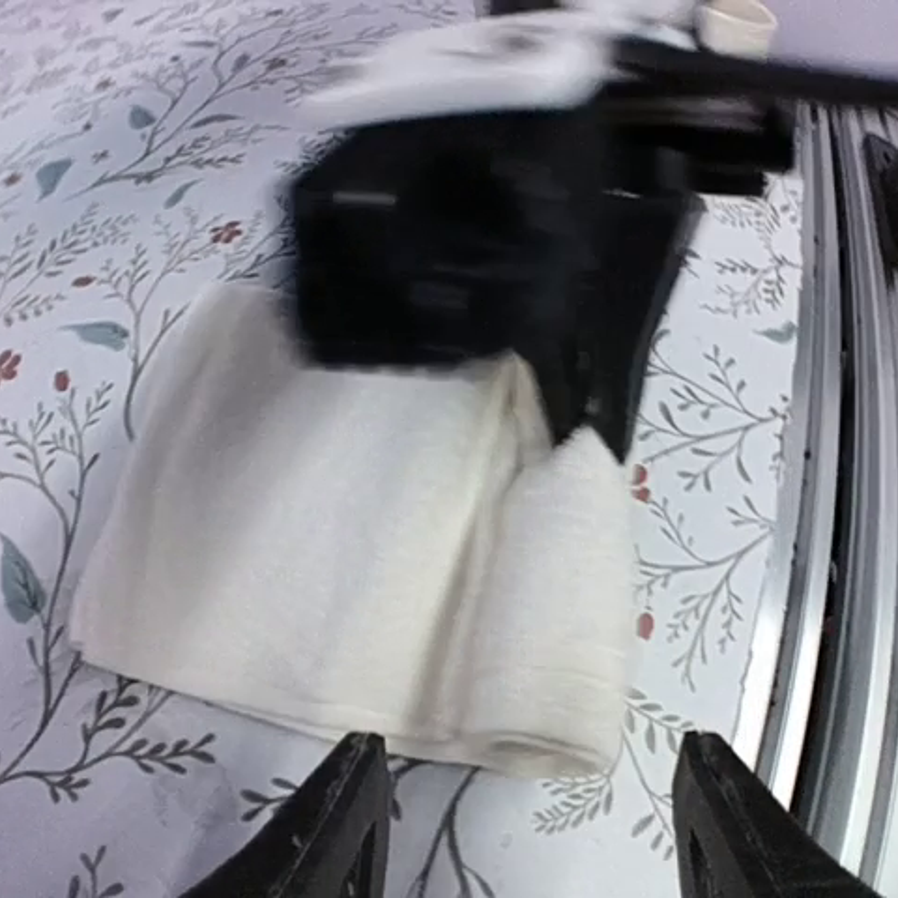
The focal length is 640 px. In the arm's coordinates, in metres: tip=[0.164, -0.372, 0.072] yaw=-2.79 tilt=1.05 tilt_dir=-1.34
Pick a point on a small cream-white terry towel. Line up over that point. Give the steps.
Small cream-white terry towel: pixel (337, 552)
Where the gripper would land: (479, 783)
Error right in the picture: about -0.042 m
Error up in the picture: about 0.057 m
Picture right, in the arm's axes = (cos(yaw), sin(yaw)) = (cos(-2.79), sin(-2.79)) = (-0.939, -0.344)
Picture up, in the arm's axes = (-sin(yaw), cos(yaw)) = (0.344, -0.939)
Move = error right * picture right + error up * picture up = -0.042 * (-0.939, -0.344) + 0.057 * (0.344, -0.939) = (0.059, -0.039) m
Goal = tip + move = (0.164, -0.372) + (0.059, -0.039) = (0.223, -0.411) m
Distance to move = sqrt(0.059^2 + (-0.039)^2) = 0.071 m
Lined up before the move (within 0.02 m)? 0.071 >= 0.02, so no
